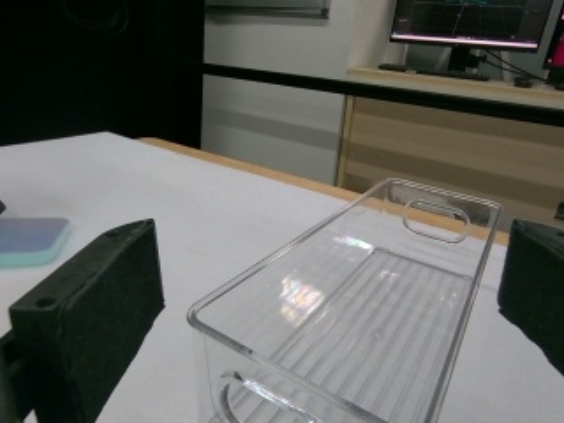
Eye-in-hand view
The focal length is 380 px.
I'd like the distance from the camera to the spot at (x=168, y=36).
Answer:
around 152.1 cm
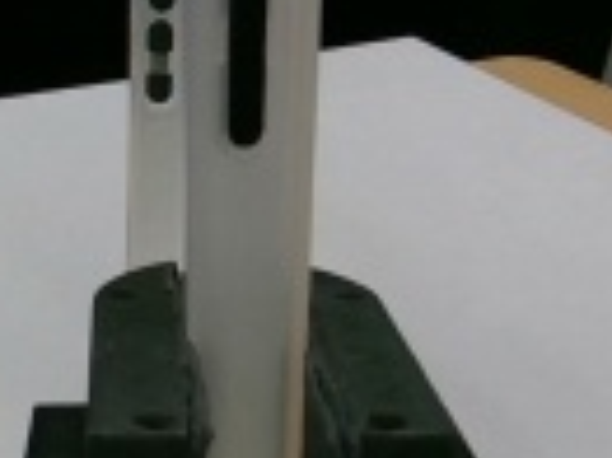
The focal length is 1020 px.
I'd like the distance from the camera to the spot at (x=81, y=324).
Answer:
around 34.5 cm
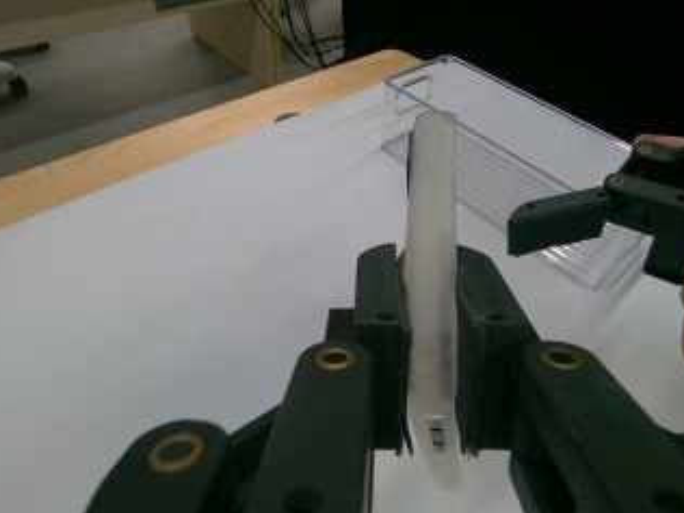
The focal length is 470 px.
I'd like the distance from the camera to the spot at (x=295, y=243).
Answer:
around 38.4 cm
